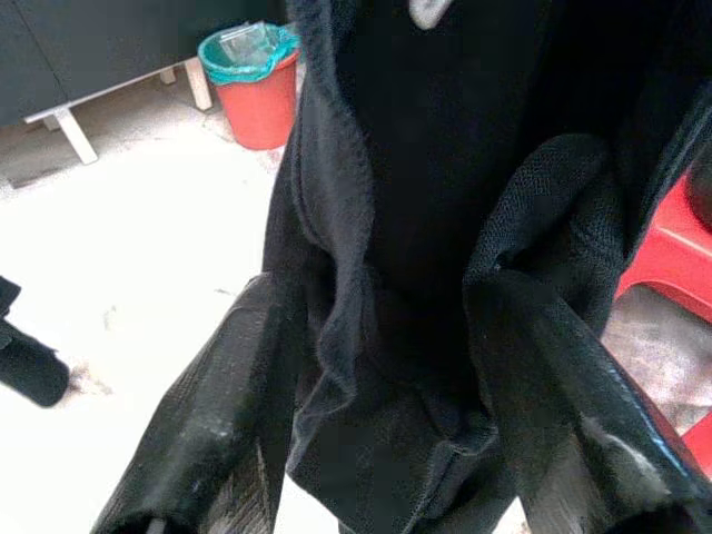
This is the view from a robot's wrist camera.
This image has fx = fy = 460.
Input: Of point (267, 316) and point (55, 464), which lies nearer to the camera?
Output: Point (267, 316).
Input: Could you estimate how much farther point (462, 294) is from the camera than point (504, 443)? (in centimeters)
Output: ~2.9 cm.
Input: Estimate how far point (504, 443) lies from point (650, 326) in the physical scene. (in centimeters)
Output: ~100.3 cm.
Input: Is it point (650, 326) or point (628, 209) that's closer to the camera?
Output: Point (628, 209).
Input: Estimate how far from the lens point (191, 299) is. (in centimeters)
Output: ~94.3 cm.
Input: Tell me the distance between point (628, 209) and point (55, 464). (in centimeters)
Output: ~93.7 cm.
Input: Work out how far point (462, 294) is from point (267, 316). (in centimeters)
Output: ~5.3 cm.
